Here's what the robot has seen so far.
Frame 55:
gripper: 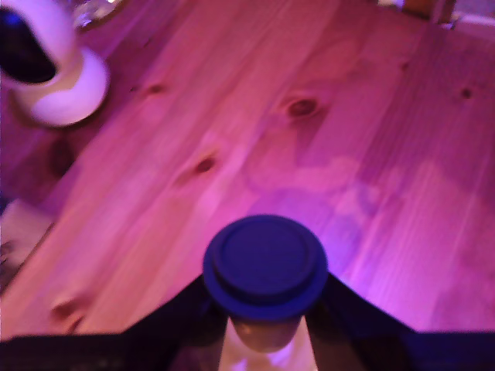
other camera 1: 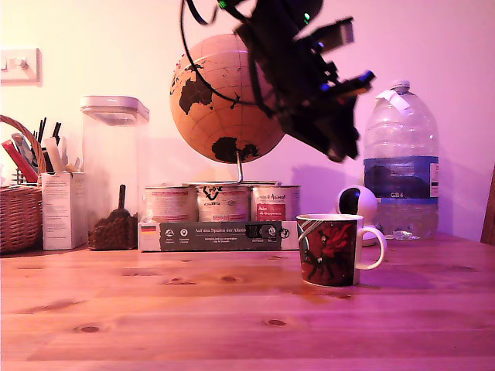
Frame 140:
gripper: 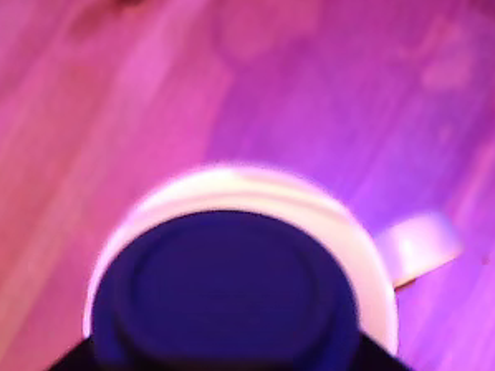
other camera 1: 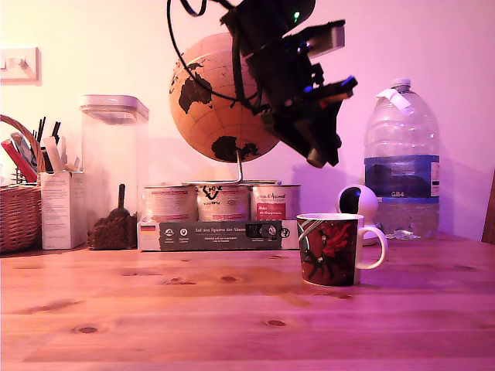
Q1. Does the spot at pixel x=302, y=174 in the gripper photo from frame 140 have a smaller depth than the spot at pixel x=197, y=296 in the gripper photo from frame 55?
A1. no

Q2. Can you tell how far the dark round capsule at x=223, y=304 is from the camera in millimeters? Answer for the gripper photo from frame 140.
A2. around 86 mm

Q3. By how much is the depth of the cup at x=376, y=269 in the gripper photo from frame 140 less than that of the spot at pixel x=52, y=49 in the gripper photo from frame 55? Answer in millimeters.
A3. 69 mm

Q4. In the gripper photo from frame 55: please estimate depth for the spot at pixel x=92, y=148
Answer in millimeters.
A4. around 321 mm

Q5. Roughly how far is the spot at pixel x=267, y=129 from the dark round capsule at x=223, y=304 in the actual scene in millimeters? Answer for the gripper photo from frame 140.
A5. around 202 mm

